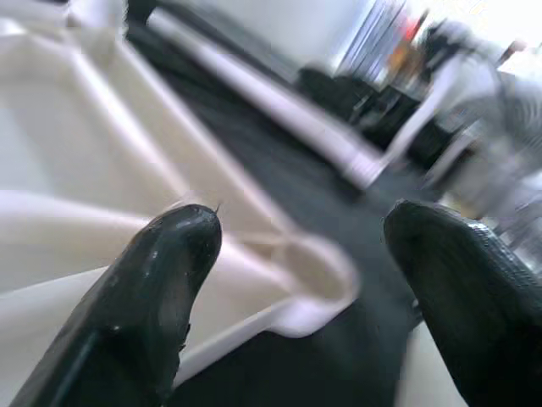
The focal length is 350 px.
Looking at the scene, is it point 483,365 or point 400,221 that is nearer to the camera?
point 483,365

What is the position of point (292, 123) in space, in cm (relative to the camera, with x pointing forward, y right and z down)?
(53.4, 2.8, -12.6)

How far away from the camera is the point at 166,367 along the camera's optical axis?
70mm

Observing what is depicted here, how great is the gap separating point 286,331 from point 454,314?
0.182 metres

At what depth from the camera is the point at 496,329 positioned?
2.42 inches

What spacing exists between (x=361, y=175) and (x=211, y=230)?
0.450 m

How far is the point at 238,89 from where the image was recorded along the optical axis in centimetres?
56.5

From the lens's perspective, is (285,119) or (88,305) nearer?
(88,305)

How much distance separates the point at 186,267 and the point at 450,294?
0.187 ft

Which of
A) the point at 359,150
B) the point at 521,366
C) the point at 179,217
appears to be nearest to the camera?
the point at 521,366

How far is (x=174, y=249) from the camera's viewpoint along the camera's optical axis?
71 millimetres

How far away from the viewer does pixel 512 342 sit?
0.059 m

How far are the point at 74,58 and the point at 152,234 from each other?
0.340 m

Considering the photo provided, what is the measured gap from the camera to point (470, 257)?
6.7 centimetres

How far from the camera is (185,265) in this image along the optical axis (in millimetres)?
77

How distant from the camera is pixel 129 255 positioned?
0.219 feet

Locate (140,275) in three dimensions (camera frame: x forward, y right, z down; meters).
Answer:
(0.062, -0.024, 0.013)

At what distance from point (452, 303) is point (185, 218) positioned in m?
0.062

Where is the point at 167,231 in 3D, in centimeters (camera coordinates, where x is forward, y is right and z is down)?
(7.5, -2.3, 0.6)

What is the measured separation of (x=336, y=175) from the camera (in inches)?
20.70

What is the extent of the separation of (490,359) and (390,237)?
42mm

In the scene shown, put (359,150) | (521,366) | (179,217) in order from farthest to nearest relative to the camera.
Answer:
1. (359,150)
2. (179,217)
3. (521,366)

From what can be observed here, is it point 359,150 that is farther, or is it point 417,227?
point 359,150
